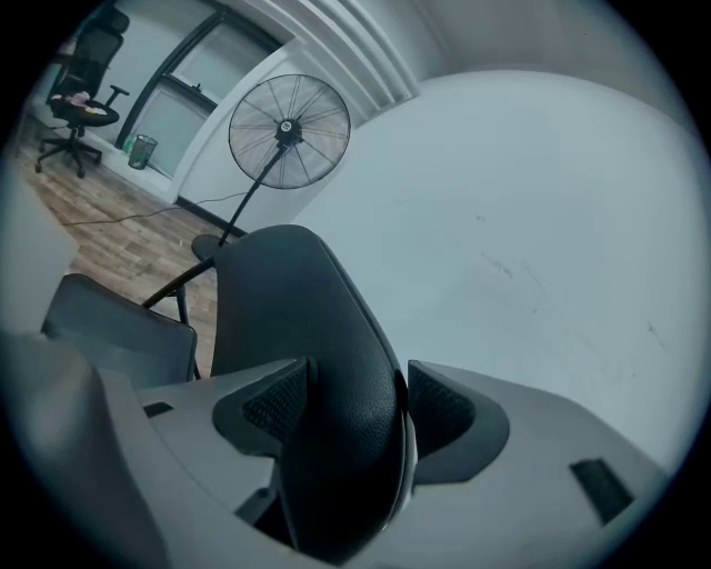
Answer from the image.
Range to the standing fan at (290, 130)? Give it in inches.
~31.8in
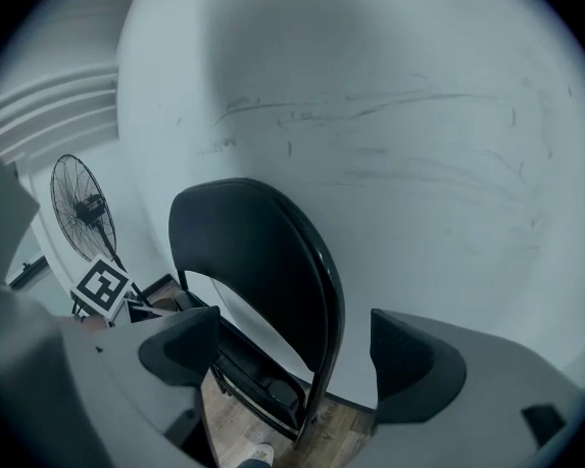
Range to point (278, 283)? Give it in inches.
~6.2in
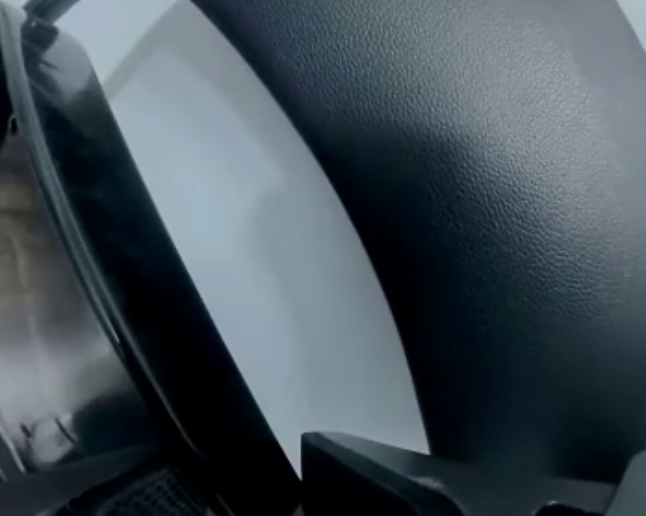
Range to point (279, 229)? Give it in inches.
~6.5in
